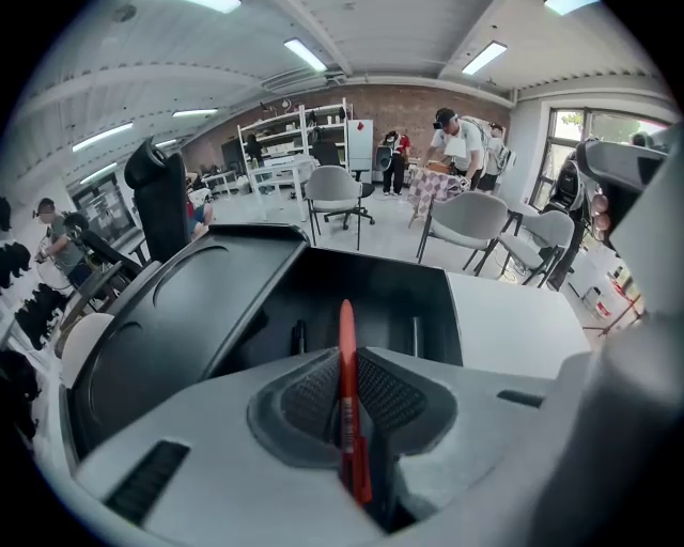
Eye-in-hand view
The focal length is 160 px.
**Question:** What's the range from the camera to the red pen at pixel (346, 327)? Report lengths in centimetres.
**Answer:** 12.7cm

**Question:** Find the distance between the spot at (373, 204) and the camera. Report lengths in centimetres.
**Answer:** 256.0cm

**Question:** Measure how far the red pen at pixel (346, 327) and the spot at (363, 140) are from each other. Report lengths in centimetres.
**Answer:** 388.1cm

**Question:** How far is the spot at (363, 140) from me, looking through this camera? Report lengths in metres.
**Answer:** 2.829m

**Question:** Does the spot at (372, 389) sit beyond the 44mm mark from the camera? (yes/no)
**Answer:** yes

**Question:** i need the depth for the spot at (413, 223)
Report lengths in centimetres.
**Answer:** 202.1cm

